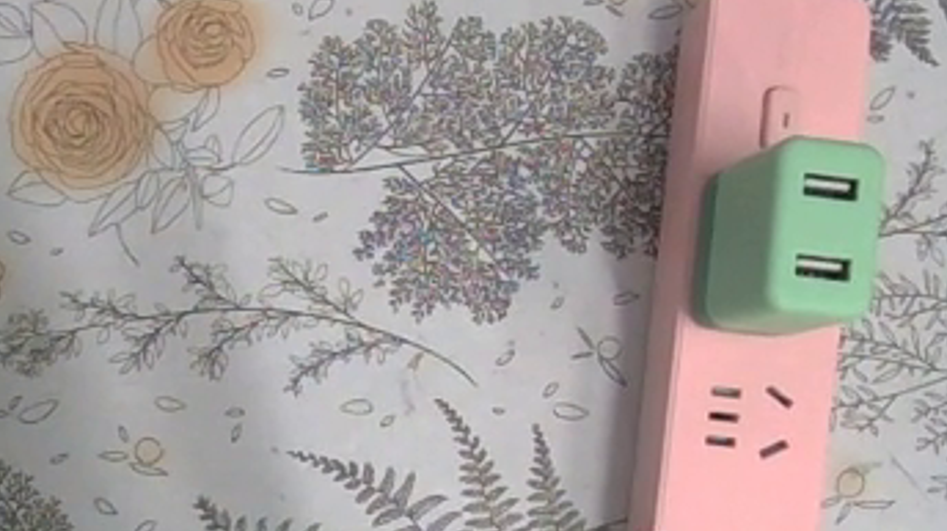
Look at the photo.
Operator: Suppose a toy car drives from the pink power strip straight to the photo's left side. Does it have to cross the middle of the photo?
Robot: yes
Operator: Taking image rows numbered from the top, is the row of the pink power strip minus the row of the teal plug negative or positive?
Robot: negative
Operator: Viewing this photo on a small screen that starts at the top and scrolls down, which of the teal plug or the pink power strip comes into view first?
Robot: the pink power strip
